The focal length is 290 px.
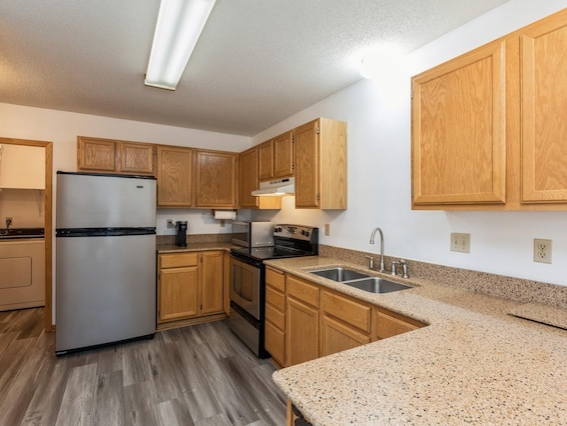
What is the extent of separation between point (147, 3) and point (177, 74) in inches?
28.7

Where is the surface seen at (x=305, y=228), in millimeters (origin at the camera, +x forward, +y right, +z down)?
(3092, 238, 167)

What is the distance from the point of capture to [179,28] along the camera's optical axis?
1.76 m

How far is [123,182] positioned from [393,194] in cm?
262

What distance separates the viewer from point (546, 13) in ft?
4.81

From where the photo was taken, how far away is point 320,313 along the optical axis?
81.0 inches

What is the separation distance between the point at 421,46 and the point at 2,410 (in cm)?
386

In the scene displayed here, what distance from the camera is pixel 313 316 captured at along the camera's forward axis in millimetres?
2124

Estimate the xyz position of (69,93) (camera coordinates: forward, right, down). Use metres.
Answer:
(2.81, -2.13, -1.19)

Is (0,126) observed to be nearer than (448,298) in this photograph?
No

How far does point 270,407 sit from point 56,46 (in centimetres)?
299

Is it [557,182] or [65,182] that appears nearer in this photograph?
[557,182]

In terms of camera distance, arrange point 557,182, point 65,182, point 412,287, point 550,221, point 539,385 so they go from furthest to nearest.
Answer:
point 65,182 → point 412,287 → point 550,221 → point 557,182 → point 539,385

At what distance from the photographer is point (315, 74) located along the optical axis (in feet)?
8.06

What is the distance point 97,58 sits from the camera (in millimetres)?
2174

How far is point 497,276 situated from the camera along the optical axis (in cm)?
165

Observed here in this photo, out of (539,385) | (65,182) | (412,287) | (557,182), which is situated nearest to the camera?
(539,385)

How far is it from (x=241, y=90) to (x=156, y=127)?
1659 millimetres

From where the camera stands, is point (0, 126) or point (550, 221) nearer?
point (550, 221)

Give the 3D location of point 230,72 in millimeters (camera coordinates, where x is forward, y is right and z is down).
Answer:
(2409, -453, -1182)

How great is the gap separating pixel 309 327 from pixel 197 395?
0.99m

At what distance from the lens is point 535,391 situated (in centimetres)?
78

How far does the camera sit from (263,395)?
2.17 m
